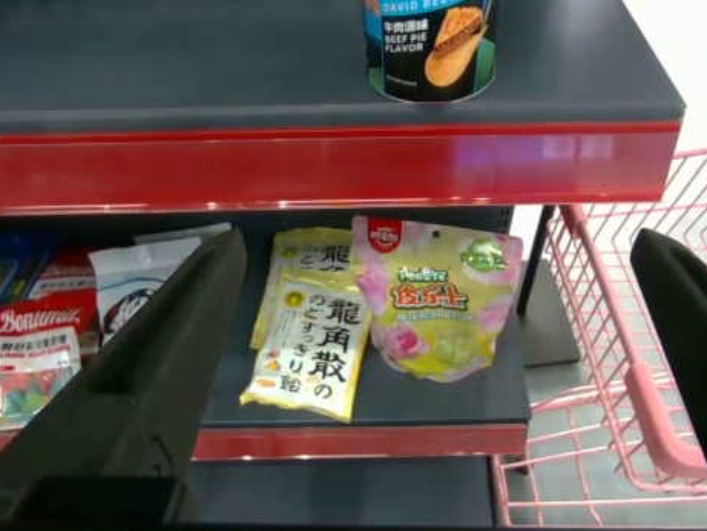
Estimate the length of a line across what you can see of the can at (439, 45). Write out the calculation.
Real size ≈ 6.3 cm
Opposite edges: (365, 45), (494, 45)
Apparent size = 494 - 365 = 129 px
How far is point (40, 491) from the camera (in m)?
0.060
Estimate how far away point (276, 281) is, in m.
0.669
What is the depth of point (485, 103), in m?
0.251
